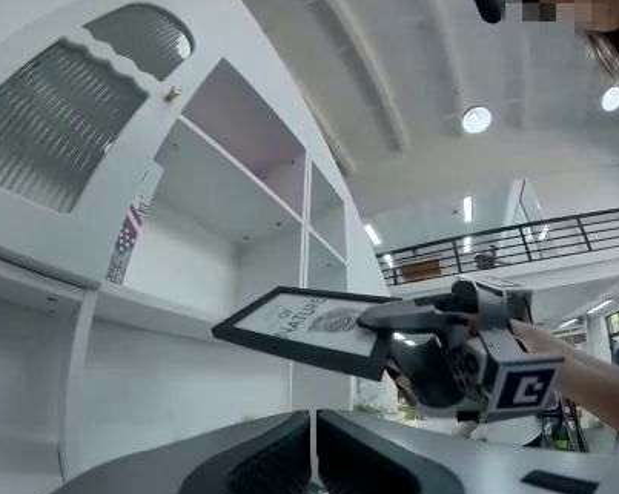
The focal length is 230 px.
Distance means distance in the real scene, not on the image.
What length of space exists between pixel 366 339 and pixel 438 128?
597.5 centimetres

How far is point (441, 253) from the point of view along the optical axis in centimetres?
433.3

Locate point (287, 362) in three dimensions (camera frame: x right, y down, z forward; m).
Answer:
(-0.081, 0.431, 0.788)

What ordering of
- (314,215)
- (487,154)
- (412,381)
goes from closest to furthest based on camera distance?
(412,381)
(314,215)
(487,154)

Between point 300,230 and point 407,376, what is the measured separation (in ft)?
1.618

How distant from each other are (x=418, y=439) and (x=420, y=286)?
415.6 centimetres

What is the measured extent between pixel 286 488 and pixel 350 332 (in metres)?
0.170

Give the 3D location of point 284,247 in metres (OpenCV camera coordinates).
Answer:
(-0.068, 0.001, 0.645)

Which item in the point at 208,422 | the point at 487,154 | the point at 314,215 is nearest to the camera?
the point at 208,422

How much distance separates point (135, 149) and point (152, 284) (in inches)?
12.71

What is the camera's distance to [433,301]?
0.704ft

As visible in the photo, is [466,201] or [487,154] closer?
[487,154]

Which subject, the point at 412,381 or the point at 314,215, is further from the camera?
the point at 314,215

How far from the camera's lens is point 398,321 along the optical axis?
0.676 ft

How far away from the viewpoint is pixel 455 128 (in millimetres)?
4609

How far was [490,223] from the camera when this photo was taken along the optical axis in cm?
562.5

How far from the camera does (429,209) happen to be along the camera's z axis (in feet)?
18.313

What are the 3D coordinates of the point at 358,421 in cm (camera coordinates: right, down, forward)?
(2.1, 7.1, 7.7)

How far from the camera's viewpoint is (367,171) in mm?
5740

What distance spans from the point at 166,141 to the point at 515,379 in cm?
60.5

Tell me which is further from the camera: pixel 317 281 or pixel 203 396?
pixel 317 281

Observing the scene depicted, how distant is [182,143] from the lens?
42.0 cm

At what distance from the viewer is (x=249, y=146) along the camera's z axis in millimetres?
796
